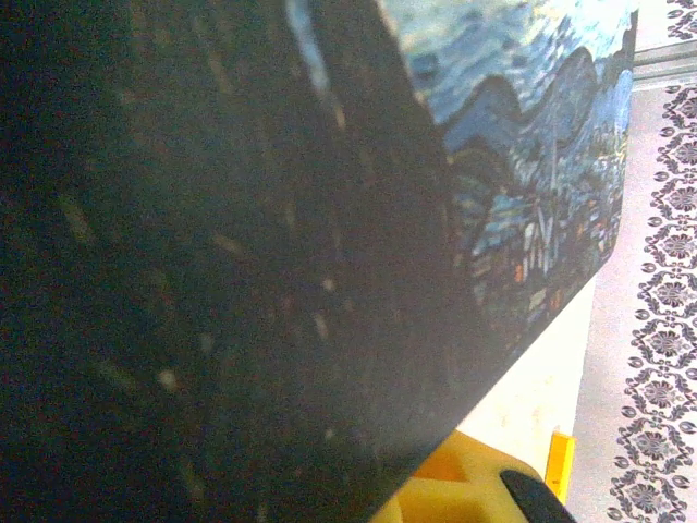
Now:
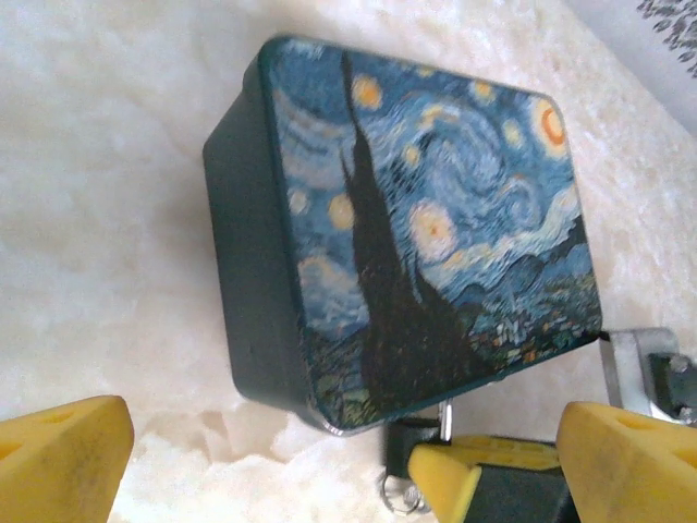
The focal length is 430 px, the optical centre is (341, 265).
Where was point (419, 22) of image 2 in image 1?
out of view
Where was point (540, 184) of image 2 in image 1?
out of view
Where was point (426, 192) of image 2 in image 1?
out of view
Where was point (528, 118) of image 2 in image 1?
out of view
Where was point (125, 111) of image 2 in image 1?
out of view
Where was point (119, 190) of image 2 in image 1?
out of view
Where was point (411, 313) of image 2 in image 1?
moved
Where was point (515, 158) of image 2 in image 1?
out of view
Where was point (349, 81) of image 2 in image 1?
out of view
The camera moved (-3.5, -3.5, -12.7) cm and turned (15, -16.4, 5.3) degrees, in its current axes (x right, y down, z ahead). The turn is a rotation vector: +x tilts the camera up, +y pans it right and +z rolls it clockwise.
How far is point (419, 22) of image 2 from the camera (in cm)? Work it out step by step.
In image 1: out of view, so can't triangulate
Depth by eye ≈ 29.2 cm
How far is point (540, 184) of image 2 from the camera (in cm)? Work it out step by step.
In image 1: out of view, so can't triangulate
Depth by eye ≈ 20.5 cm
